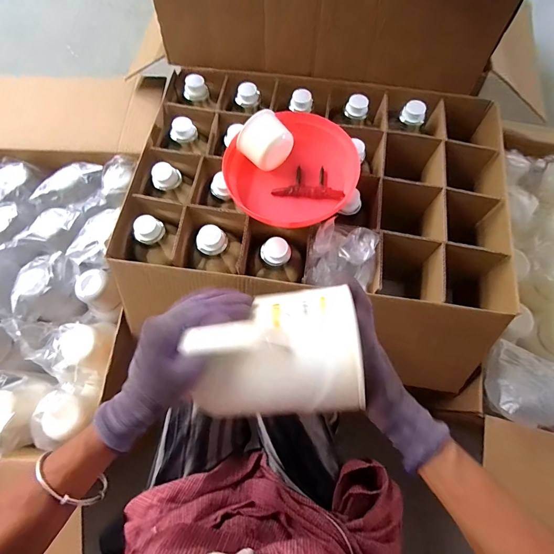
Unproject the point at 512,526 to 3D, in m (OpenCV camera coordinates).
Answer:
(0.197, 0.208, 0.277)

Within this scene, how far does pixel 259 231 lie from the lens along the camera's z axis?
24.80 inches

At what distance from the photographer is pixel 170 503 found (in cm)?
43.8

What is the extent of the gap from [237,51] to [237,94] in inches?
3.99

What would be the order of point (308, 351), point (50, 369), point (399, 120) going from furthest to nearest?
1. point (399, 120)
2. point (50, 369)
3. point (308, 351)

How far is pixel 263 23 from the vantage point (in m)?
0.662

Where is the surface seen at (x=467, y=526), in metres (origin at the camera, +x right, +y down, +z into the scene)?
(0.167, 0.219, 0.290)

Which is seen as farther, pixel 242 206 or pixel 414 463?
pixel 242 206

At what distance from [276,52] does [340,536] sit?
85.2cm

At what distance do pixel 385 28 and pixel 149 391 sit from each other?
0.735 meters

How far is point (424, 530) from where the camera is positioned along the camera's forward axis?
751 mm

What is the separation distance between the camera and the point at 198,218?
61.5 cm

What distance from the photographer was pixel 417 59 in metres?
0.653

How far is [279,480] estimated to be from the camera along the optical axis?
18.34 inches

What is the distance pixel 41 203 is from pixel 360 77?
79.7cm

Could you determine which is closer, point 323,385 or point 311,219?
point 323,385

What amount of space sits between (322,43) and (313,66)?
1.69 inches

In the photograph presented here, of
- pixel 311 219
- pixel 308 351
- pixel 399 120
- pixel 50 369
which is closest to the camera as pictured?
pixel 308 351

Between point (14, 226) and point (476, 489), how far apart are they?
0.983 meters

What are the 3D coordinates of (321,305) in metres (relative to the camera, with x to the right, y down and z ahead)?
(0.043, 0.028, 0.325)

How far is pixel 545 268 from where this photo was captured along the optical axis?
2.505 ft

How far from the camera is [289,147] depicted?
57.9cm

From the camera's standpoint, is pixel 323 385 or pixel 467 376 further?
pixel 467 376
